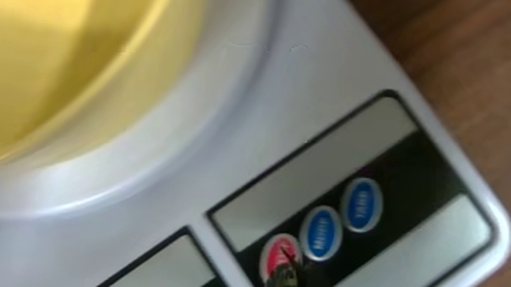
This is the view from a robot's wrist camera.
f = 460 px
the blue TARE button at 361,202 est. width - 1.2 centimetres
